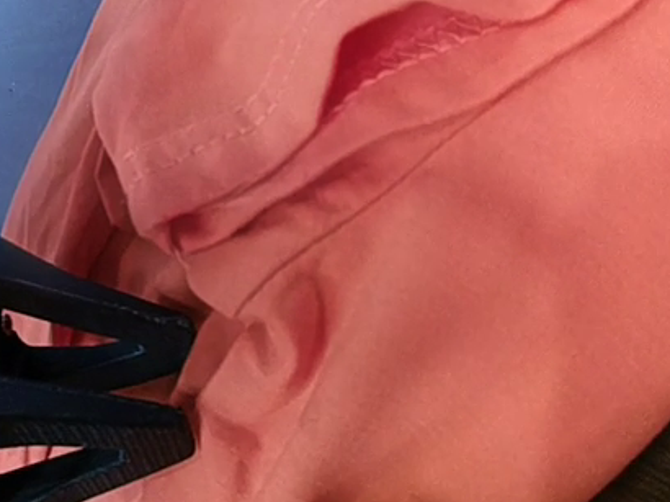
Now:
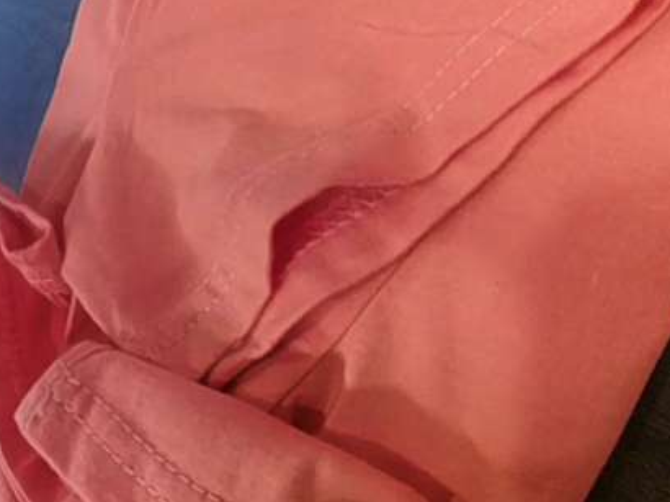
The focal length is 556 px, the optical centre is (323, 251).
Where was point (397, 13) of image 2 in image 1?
out of view
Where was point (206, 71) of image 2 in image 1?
out of view
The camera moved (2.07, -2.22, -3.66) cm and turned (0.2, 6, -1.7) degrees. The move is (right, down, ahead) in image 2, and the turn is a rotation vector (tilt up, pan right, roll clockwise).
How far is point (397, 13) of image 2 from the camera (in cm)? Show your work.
In image 1: out of view, so can't triangulate
Estimated depth: about 11.5 cm
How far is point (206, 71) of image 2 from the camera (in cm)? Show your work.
In image 1: out of view, so can't triangulate
Estimated depth: about 14.7 cm
